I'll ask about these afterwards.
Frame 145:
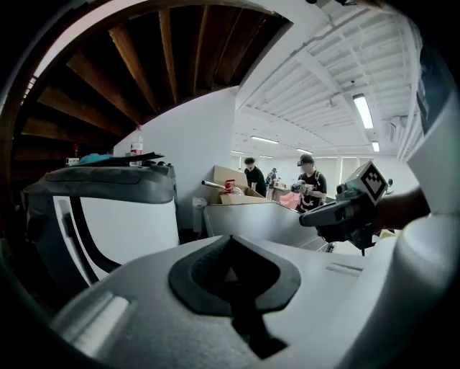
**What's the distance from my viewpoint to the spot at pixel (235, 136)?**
In camera coordinates, the spot at pixel (235, 136) has a depth of 14.6 feet.

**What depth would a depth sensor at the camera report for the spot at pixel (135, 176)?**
The distance from the camera to the spot at pixel (135, 176) is 0.9 feet.

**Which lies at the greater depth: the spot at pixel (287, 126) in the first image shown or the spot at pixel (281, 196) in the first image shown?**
Of the spot at pixel (287, 126) in the first image shown and the spot at pixel (281, 196) in the first image shown, the one with the larger depth is the spot at pixel (281, 196) in the first image shown.

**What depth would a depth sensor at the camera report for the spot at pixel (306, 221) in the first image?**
The distance from the camera to the spot at pixel (306, 221) in the first image comes out to 0.6 feet.

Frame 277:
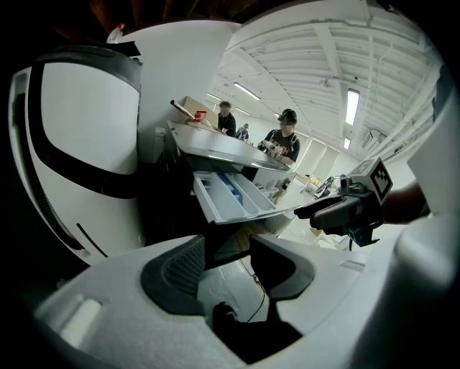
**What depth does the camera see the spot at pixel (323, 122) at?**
The camera depth at the spot at pixel (323, 122) is 9.6 feet.

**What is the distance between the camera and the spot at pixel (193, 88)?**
The photo places the spot at pixel (193, 88) at a depth of 3.8 feet.

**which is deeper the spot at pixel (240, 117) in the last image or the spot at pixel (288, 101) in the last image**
Between the spot at pixel (288, 101) in the last image and the spot at pixel (240, 117) in the last image, the one that lies farther from the camera is the spot at pixel (240, 117) in the last image.

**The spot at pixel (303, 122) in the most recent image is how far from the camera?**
Seen from the camera, the spot at pixel (303, 122) in the most recent image lies at a depth of 13.5 feet.

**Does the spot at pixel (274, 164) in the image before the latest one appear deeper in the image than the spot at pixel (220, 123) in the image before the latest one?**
Yes

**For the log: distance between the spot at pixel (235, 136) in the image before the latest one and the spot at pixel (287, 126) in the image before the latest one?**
The spot at pixel (235, 136) in the image before the latest one and the spot at pixel (287, 126) in the image before the latest one sit about 7.1 feet from each other.

